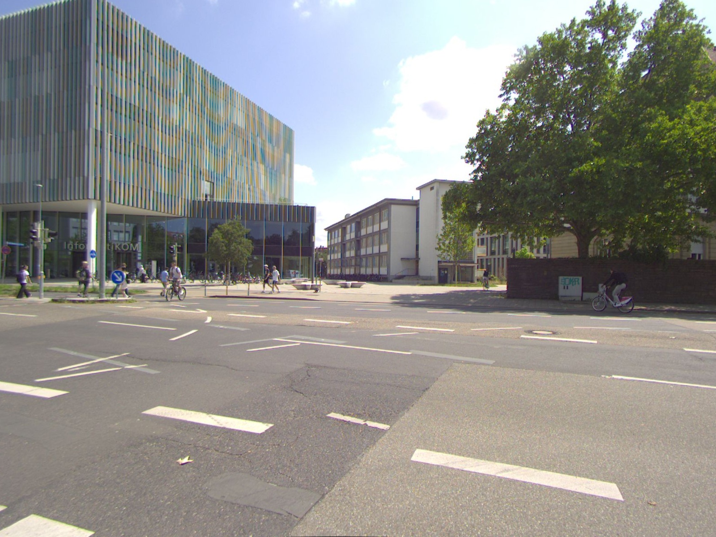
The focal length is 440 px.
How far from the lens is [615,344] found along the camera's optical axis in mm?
8753

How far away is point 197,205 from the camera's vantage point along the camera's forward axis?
57178 mm

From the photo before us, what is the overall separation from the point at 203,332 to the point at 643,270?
2477 centimetres

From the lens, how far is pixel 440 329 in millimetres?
10251

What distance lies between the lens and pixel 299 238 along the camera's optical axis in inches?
2391

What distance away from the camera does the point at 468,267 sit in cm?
5945

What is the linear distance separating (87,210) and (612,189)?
45.3m

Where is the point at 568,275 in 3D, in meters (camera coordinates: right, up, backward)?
(11.93, -0.38, -25.57)

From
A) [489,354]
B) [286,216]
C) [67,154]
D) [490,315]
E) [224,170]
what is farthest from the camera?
[224,170]

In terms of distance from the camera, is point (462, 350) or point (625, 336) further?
point (625, 336)

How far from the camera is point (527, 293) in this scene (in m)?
26.5

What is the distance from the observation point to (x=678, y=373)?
21.1ft

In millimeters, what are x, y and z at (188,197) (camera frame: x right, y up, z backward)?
(-22183, 8928, -56773)

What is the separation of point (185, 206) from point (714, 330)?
184 ft

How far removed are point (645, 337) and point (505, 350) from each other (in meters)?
3.89

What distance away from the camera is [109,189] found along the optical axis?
4517 cm

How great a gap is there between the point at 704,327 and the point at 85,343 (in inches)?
540

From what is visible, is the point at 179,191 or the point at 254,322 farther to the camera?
the point at 179,191

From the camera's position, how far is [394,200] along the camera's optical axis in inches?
2484

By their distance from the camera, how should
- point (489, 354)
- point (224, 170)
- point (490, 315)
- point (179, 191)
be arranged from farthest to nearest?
point (224, 170)
point (179, 191)
point (490, 315)
point (489, 354)

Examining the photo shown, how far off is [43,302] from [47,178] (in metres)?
37.8

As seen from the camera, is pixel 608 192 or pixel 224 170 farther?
pixel 224 170

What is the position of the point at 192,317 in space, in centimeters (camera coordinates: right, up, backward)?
(-448, -126, -1171)
